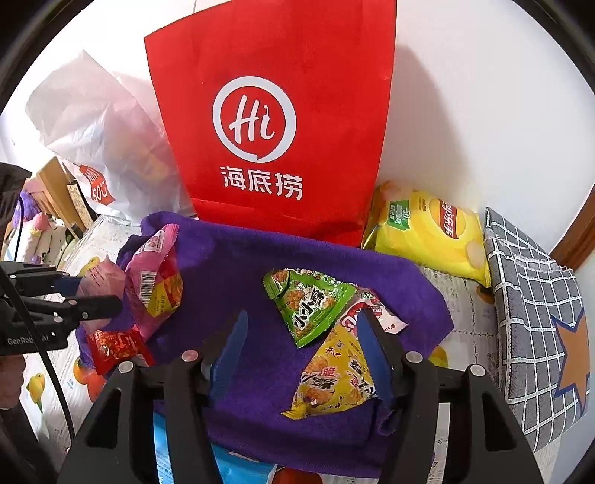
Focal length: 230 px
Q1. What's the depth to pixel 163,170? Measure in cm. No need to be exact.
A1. 26 centimeters

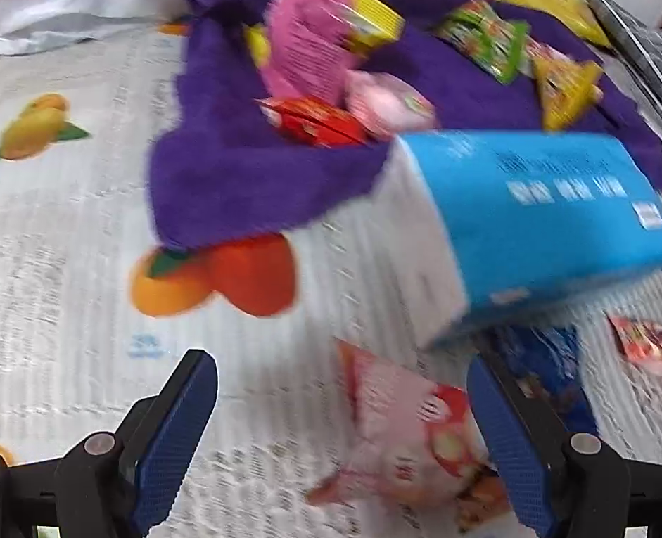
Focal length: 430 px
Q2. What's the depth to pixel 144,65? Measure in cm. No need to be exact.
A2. 27 centimeters

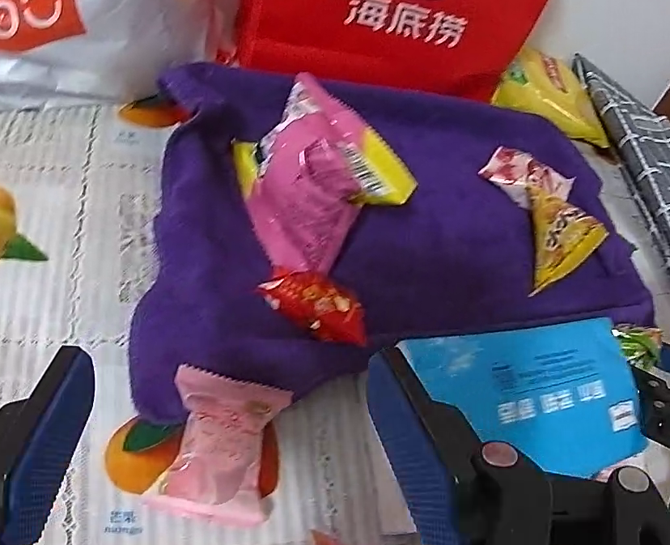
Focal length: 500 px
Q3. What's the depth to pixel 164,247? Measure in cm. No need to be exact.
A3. 24 centimeters

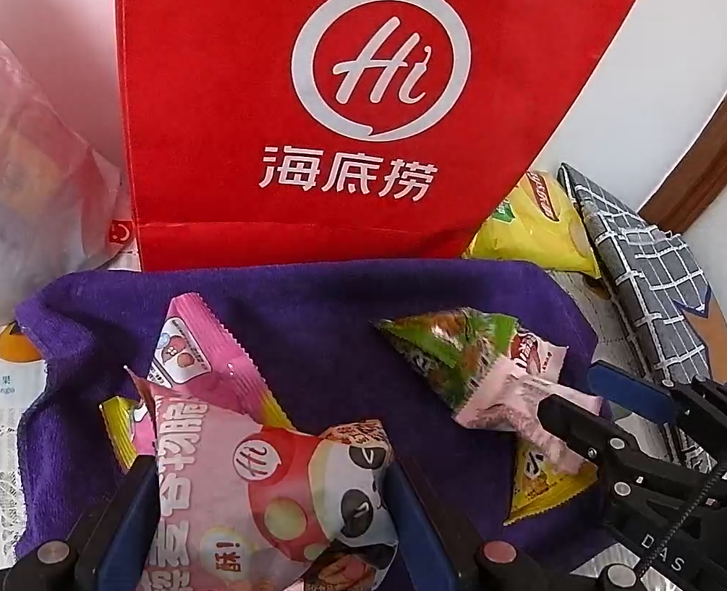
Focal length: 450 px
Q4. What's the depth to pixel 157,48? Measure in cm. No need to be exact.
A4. 14 centimeters

